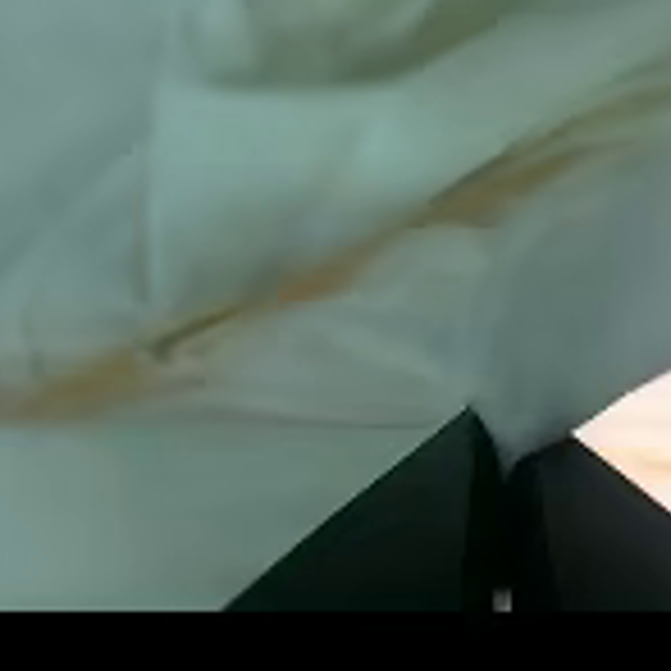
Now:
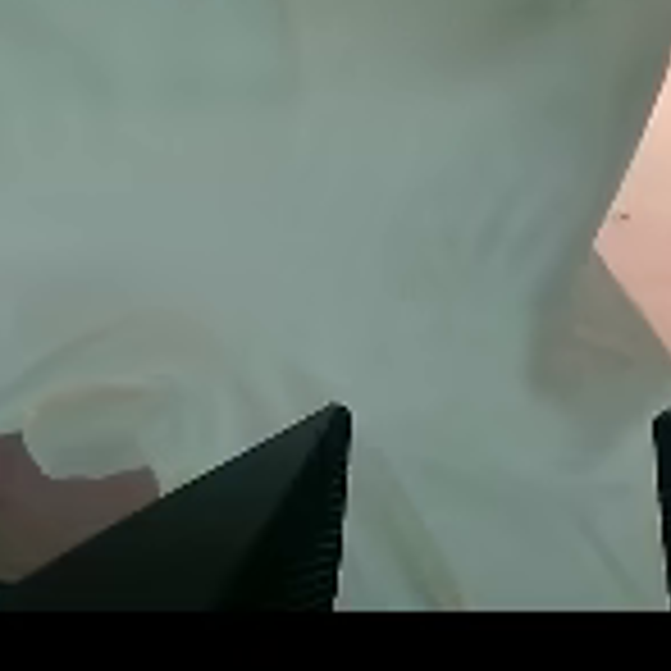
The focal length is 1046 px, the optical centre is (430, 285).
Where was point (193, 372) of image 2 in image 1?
out of view
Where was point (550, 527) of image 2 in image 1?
out of view
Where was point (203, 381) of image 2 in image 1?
out of view
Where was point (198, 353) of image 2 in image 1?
out of view
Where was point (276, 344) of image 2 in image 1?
out of view
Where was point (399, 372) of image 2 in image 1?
out of view
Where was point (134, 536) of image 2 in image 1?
on the gripper
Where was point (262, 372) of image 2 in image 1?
out of view
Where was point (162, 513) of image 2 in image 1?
on the gripper
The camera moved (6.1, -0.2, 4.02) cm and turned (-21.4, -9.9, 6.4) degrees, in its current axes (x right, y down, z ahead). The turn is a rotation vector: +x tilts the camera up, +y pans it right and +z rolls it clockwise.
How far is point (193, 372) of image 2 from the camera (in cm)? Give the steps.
Same point in image 1: out of view, so can't triangulate
Depth by eye ~ 36.9 cm
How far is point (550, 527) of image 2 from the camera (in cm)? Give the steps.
Same point in image 1: out of view, so can't triangulate
Depth by eye ~ 35.0 cm
